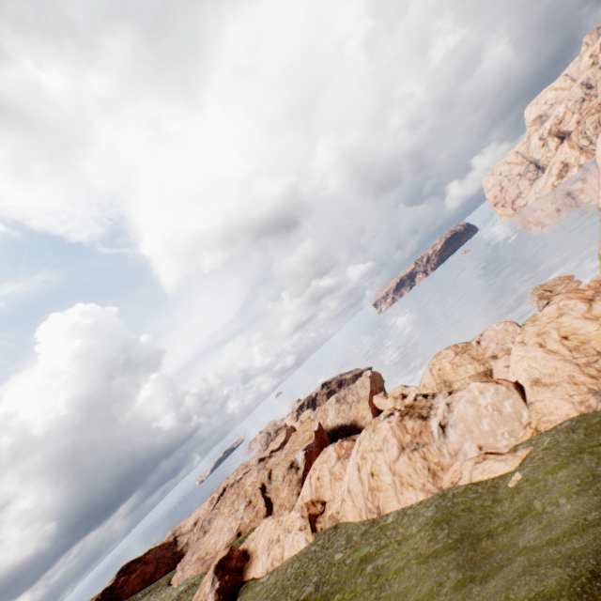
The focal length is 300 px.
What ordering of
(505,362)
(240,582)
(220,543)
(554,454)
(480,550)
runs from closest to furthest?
(480,550) < (554,454) < (240,582) < (505,362) < (220,543)

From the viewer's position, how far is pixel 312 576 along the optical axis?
21219 millimetres

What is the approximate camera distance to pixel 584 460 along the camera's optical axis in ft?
43.6

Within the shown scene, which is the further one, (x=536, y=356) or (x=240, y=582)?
(x=240, y=582)

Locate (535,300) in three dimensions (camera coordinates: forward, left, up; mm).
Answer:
(60188, -47116, -94)

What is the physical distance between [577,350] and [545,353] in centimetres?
180

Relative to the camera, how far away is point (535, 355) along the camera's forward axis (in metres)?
22.4

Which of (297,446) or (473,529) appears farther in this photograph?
(297,446)

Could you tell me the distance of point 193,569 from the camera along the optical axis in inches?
1858

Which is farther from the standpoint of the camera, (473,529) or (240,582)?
(240,582)

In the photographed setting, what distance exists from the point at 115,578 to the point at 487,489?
3199 inches

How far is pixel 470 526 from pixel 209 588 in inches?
1222

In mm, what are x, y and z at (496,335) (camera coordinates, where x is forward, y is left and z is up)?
(47125, -30705, -5522)

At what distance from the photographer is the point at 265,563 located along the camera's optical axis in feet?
103

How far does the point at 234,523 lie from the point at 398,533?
153 ft

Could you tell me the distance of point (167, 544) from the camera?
7581cm

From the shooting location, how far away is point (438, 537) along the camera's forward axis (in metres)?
15.7

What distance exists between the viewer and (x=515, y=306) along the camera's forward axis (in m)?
69.7

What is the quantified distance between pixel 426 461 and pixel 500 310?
64.7 metres

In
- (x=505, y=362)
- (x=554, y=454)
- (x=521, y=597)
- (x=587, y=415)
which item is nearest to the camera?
(x=521, y=597)

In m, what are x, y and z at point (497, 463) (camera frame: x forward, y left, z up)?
(19.28, -12.62, -10.45)

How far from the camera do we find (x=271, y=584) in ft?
80.4

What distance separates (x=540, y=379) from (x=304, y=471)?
42408 millimetres
